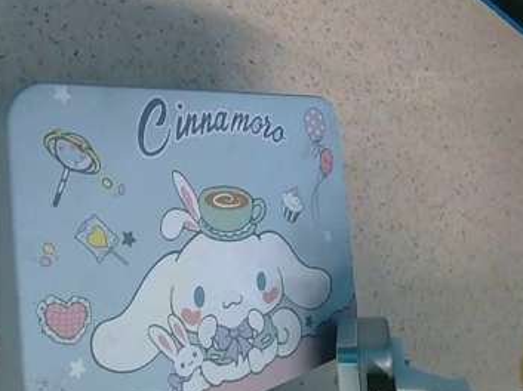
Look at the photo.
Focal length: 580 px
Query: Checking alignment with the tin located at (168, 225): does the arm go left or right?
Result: For alignment with the tin located at (168, 225), the direction of travel is left.
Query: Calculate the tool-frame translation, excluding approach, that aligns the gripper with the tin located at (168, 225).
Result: Aligning the claw with the tin located at (168, 225) in the tool frame takes 2.6 cm to the left and 5.8 cm down.
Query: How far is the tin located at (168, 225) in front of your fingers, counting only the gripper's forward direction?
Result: The forward offset of the tin located at (168, 225) from the gripper's fingertips along the gripper's axis is 11.3 cm.
